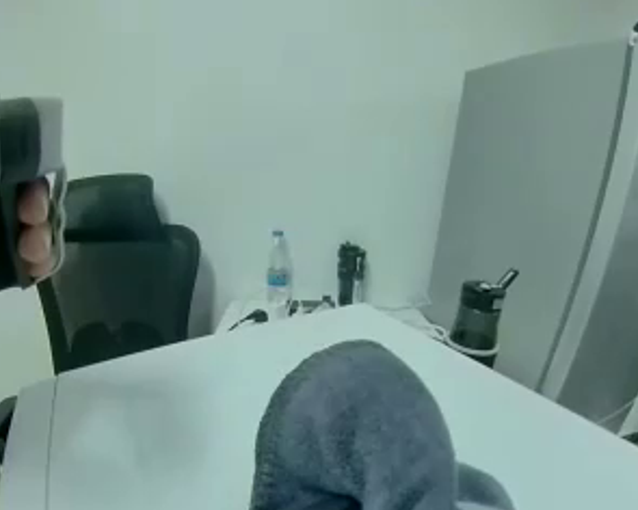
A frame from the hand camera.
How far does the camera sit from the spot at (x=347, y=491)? 7.9 cm.
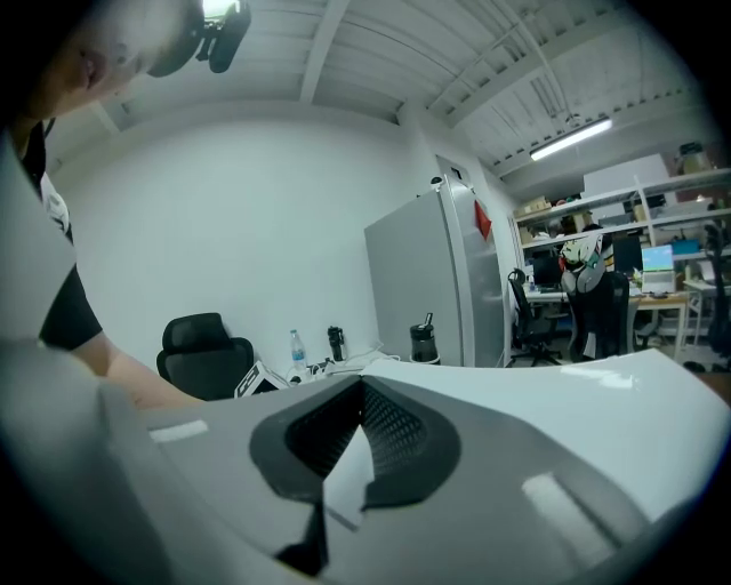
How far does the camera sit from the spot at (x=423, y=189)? 128.3 cm.
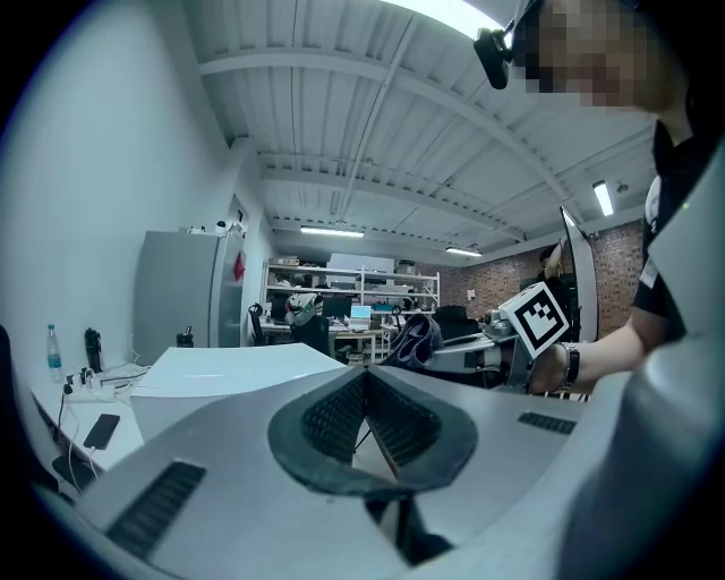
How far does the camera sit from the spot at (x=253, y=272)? 252.6 cm.
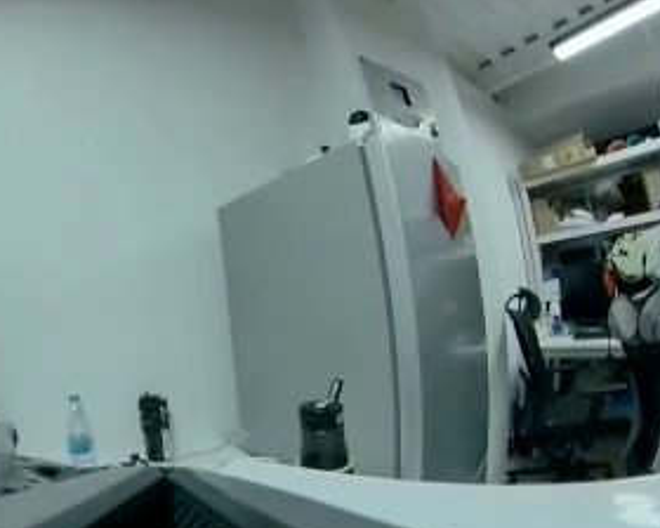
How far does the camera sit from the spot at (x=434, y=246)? 81.7 cm.
